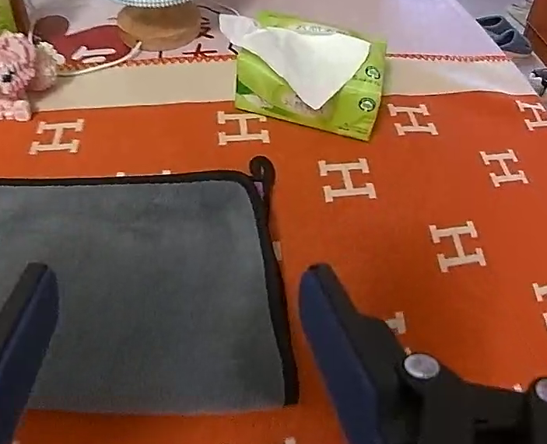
> Could you estimate how far the point at (161,408) is from the camera? Answer in a sentence.
It's 273 millimeters away.
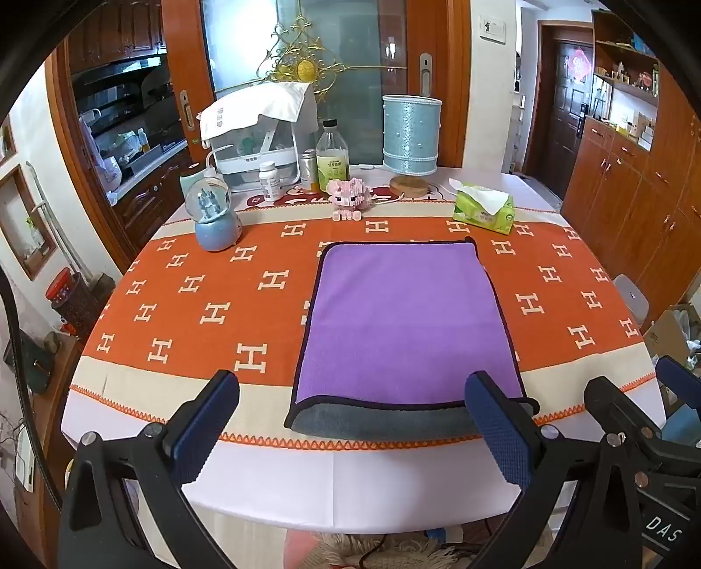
> Could you estimate how far the point at (407,258) is from the camera? Answer in a sentence.
It's 453 millimeters away.
